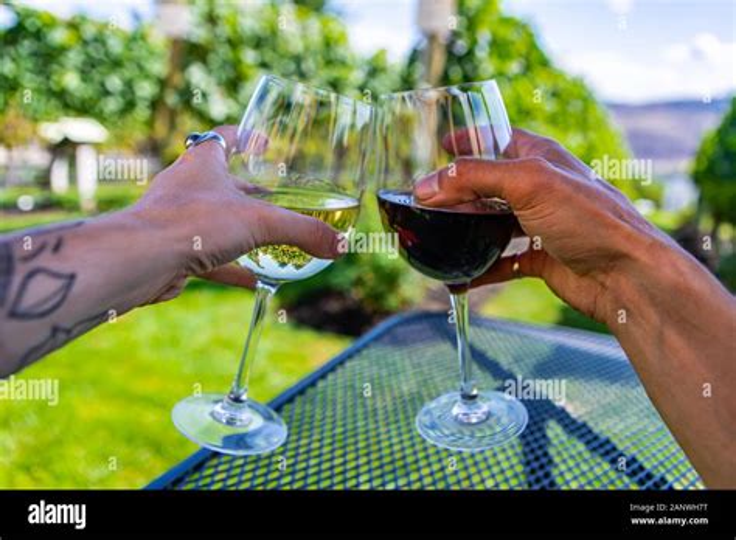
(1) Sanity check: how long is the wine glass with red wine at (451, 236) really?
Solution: Taking its longest dimension, the wine glass with red wine at (451, 236) measures about 0.216 m.
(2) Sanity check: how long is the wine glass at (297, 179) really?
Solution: Taking its longest dimension, the wine glass at (297, 179) measures about 0.214 m.
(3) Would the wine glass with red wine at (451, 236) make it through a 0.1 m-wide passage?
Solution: yes
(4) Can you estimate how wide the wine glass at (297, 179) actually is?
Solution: The true width of the wine glass at (297, 179) is 0.075 m.
